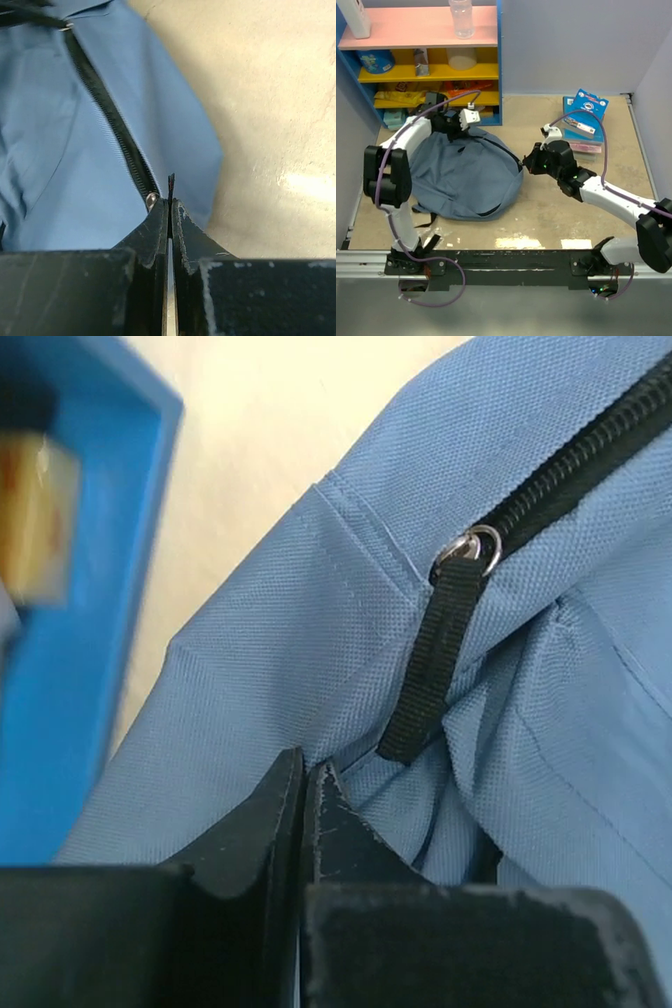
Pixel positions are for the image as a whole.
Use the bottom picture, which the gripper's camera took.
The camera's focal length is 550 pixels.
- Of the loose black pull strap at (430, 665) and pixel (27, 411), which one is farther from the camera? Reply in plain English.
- Of pixel (27, 411) and the loose black pull strap at (430, 665), the one with the larger depth is pixel (27, 411).
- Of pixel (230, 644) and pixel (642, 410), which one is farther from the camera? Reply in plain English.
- Of pixel (642, 410) and pixel (230, 644), the one with the larger depth is pixel (230, 644).
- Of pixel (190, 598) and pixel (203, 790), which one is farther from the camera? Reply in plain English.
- Of pixel (203, 790) and pixel (190, 598), the one with the larger depth is pixel (190, 598).
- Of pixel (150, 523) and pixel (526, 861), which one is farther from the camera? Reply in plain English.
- Of pixel (526, 861) and pixel (150, 523), the one with the larger depth is pixel (150, 523).
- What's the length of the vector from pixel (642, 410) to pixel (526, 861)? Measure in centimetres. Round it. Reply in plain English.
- The real-world distance between pixel (642, 410) and pixel (526, 861) is approximately 11 centimetres.
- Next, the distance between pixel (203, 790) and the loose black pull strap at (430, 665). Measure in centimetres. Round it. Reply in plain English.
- The actual distance between pixel (203, 790) and the loose black pull strap at (430, 665) is close to 7 centimetres.
